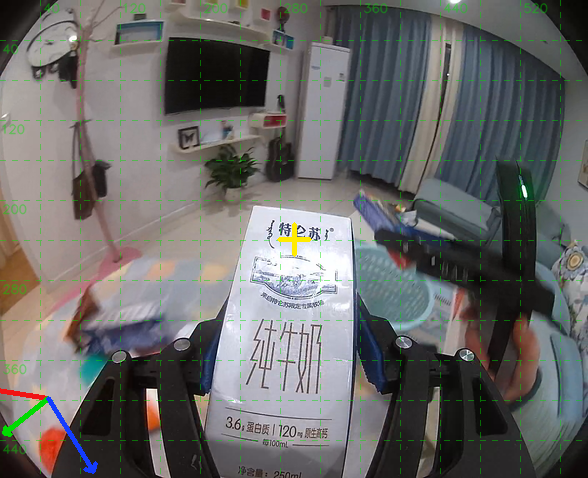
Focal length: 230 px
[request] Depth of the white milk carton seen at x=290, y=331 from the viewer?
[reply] 0.09 m
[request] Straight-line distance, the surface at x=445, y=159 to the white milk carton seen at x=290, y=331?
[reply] 2.84 m
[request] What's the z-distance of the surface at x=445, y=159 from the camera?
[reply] 2.08 m
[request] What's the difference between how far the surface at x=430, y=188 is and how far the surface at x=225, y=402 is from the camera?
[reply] 1.72 m
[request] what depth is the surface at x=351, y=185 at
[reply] 2.75 m
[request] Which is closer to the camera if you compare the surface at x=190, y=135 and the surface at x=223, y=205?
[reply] The surface at x=190, y=135
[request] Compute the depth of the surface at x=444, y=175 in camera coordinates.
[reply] 2.17 m
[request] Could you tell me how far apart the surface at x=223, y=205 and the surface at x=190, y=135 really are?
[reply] 0.72 m
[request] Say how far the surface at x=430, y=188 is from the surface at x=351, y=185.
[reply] 1.13 m
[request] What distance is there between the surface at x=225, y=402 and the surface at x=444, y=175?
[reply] 2.90 m
